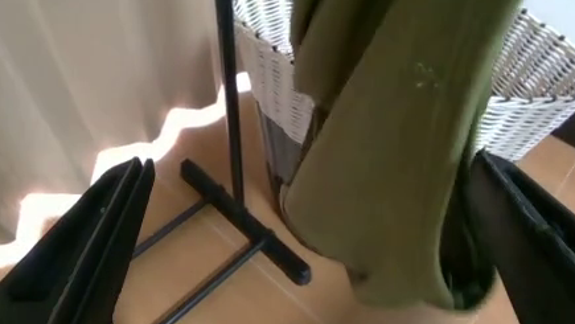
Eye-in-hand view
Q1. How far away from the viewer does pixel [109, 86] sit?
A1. About 30.3 inches from the camera.

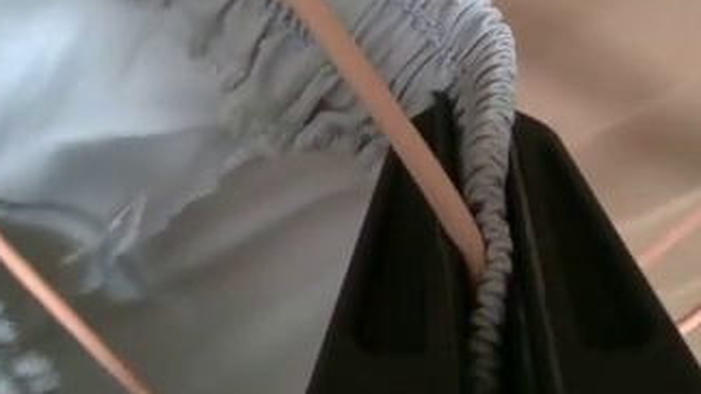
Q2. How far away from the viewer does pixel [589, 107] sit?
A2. About 21.7 inches from the camera.

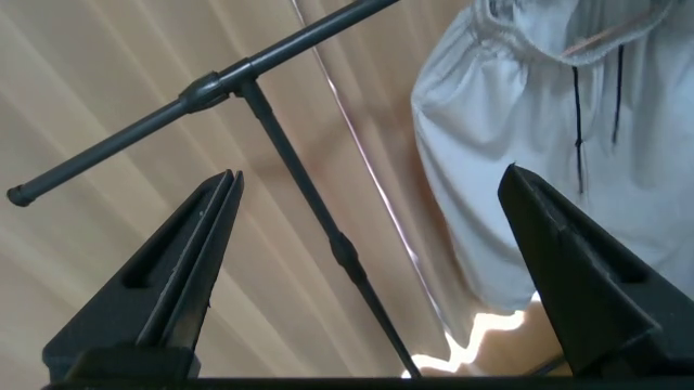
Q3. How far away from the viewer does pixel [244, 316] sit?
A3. About 32.2 inches from the camera.

